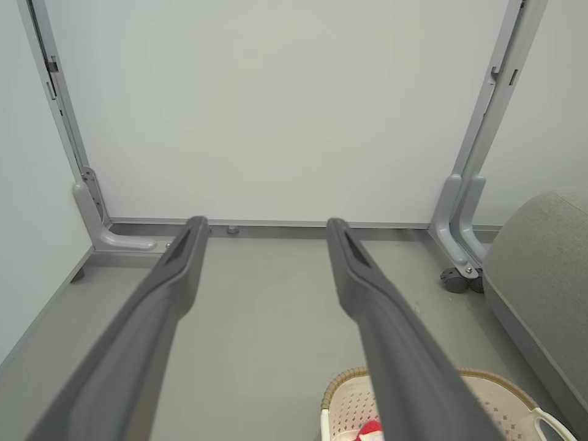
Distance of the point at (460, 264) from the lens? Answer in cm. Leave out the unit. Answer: 79.9
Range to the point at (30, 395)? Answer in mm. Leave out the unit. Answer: 489
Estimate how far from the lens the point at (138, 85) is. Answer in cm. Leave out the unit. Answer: 62.5
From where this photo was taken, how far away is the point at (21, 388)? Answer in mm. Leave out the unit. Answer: 496
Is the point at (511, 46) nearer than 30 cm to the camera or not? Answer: no
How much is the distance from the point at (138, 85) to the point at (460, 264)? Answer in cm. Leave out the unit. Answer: 88.6
